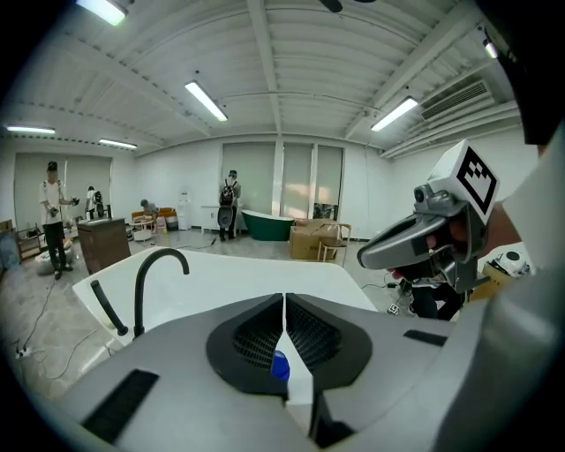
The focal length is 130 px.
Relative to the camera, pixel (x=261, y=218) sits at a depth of 2.9m.
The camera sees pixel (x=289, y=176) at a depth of 3.5m.
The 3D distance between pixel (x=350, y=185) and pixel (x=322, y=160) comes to 1.0m.
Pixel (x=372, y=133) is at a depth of 2.6m.
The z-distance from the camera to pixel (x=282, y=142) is 3.2m.
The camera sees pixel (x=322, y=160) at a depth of 3.3m.
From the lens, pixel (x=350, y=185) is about 3.3m away.
